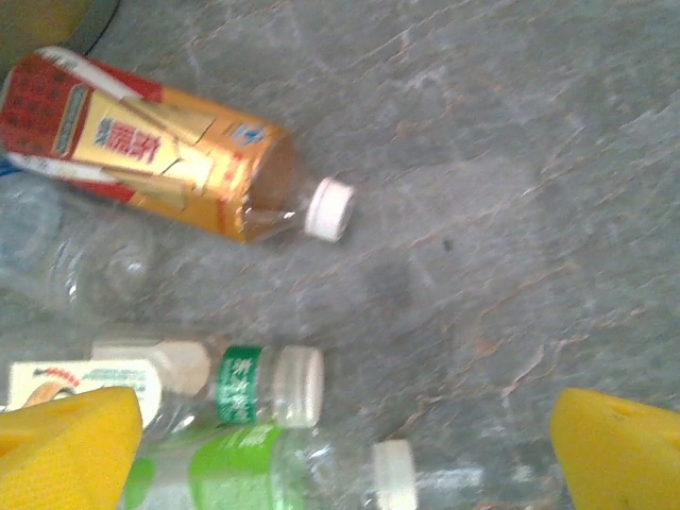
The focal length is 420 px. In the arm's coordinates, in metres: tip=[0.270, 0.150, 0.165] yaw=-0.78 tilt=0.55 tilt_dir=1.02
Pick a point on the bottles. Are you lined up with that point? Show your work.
Bottles: at (271, 183)
Where the gripper would land: (380, 334)
Error right in the picture: about -0.052 m
Error up in the picture: about 0.079 m
Picture right, in the arm's axes = (cos(yaw), sin(yaw)) = (cos(-0.78), sin(-0.78)) = (0.711, -0.703)
Picture up, in the arm's axes = (-sin(yaw), cos(yaw)) = (0.703, 0.711)
Move = error right * picture right + error up * picture up = -0.052 * (0.711, -0.703) + 0.079 * (0.703, 0.711) = (0.019, 0.093) m
New position = tip + move = (0.270, 0.150) + (0.019, 0.093) = (0.289, 0.243) m
Length of the move = sqrt(0.019^2 + 0.093^2) = 0.095 m
Lined up (within 0.02 m)? 0.095 >= 0.02, so no
